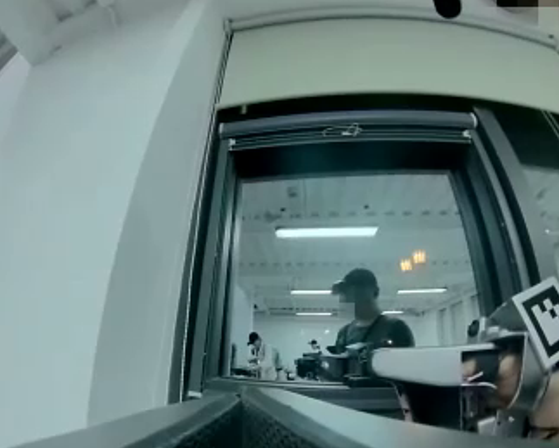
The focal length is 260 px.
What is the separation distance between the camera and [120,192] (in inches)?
16.46

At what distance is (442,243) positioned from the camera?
3.30 meters

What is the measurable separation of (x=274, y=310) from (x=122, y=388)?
3080mm

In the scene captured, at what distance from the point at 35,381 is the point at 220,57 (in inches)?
46.20

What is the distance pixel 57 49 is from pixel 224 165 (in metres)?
1.40

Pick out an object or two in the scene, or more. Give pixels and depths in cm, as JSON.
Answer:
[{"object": "roller blind", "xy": [374, 61], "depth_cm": 85.8}]

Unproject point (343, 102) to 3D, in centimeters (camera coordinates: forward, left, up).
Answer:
(80.6, -20.4, 38.0)

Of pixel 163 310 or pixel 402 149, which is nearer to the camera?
pixel 163 310

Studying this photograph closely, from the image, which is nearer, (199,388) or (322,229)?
(199,388)

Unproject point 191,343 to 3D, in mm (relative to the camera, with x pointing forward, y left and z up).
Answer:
(535, 200, -275)

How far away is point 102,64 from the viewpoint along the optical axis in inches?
28.95

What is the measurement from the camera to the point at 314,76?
835 mm

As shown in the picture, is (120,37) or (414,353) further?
(120,37)

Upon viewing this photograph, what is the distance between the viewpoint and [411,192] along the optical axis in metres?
2.84

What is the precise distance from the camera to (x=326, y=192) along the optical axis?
9.347ft

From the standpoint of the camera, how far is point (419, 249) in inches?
134.33

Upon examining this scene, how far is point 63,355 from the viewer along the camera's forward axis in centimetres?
28.1

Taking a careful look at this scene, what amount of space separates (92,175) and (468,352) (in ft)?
2.08
